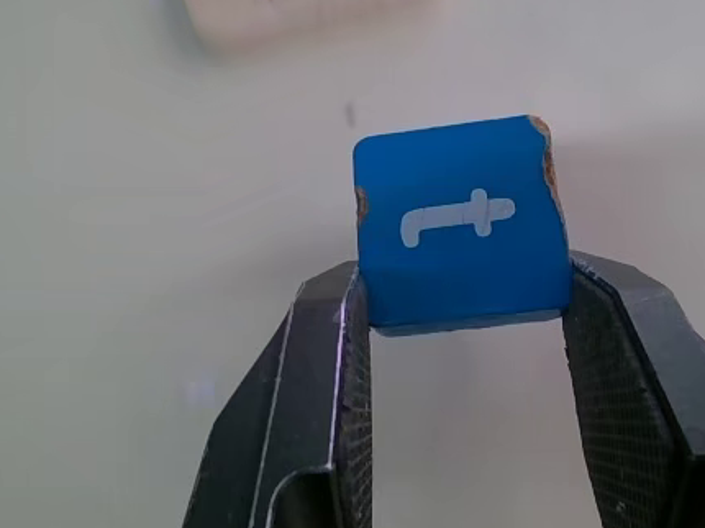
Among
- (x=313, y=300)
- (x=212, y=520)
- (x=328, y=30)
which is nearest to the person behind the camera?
(x=212, y=520)

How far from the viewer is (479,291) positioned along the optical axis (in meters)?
0.093

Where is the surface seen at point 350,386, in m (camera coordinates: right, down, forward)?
(0.000, 0.013, 0.071)

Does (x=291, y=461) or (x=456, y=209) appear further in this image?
(x=456, y=209)

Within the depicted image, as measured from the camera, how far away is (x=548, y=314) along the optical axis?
0.093 metres

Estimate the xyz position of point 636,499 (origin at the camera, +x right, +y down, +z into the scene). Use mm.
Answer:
(29, 24, 65)

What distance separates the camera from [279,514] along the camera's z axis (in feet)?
0.194

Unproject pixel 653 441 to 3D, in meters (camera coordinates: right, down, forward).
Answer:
(0.029, 0.017, 0.061)

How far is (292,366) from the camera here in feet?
0.233

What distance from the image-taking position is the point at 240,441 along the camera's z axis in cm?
6.5

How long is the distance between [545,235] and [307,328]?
0.039 metres

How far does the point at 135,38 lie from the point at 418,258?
0.104 meters

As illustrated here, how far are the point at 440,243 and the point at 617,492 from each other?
0.136ft

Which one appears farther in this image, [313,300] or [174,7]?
[174,7]

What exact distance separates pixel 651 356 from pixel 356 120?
0.096 meters

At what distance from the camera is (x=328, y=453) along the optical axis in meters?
0.061

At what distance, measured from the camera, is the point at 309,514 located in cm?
6.2

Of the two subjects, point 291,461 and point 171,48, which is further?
point 171,48

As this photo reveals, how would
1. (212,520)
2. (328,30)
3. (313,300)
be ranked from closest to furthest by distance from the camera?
1. (212,520)
2. (313,300)
3. (328,30)

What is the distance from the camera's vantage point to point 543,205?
94 mm

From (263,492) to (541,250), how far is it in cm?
5.3

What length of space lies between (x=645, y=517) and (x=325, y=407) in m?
0.034

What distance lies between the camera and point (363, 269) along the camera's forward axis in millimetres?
97
